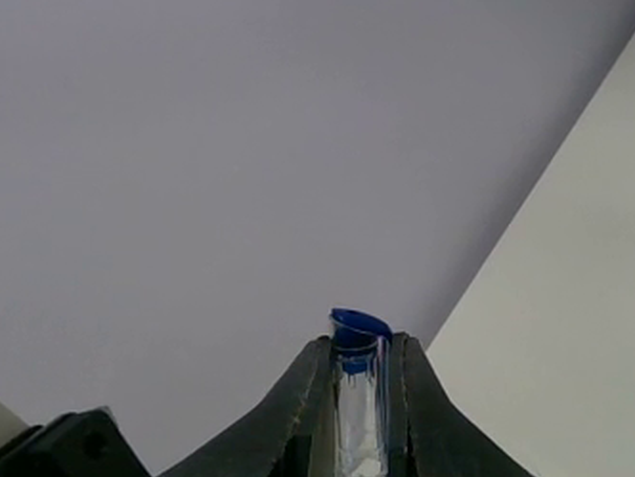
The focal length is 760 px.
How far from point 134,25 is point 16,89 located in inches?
3.77

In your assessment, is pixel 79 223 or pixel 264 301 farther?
pixel 264 301

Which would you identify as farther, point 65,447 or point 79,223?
point 79,223

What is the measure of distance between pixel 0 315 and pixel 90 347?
70 millimetres

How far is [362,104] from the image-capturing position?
0.630 metres

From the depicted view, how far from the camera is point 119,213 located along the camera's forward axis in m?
0.600

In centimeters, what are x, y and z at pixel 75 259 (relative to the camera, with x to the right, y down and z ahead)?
(-18.4, 1.7, 59.9)

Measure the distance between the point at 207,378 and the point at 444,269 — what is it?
0.747 feet

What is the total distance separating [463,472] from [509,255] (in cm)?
57.9

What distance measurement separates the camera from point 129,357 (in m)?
0.624

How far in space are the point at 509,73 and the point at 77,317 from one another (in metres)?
0.413

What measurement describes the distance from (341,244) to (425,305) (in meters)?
0.100

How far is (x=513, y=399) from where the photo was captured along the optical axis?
536 millimetres

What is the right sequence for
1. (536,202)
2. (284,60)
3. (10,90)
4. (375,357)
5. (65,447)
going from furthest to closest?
(536,202) > (284,60) > (10,90) > (65,447) > (375,357)

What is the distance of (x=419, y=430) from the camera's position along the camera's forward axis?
96mm

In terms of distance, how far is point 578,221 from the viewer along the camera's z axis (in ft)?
1.913

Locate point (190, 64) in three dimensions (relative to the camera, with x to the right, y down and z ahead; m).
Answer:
(-0.096, -0.132, 0.592)

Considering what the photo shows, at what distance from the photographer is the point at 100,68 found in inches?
22.73

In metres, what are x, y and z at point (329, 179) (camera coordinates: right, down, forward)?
(0.011, -0.049, 0.636)

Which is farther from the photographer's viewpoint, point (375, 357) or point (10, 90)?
point (10, 90)

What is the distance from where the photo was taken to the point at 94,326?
613mm

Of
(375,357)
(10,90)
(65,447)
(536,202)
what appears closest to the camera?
(375,357)

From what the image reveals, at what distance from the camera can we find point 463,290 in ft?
2.250
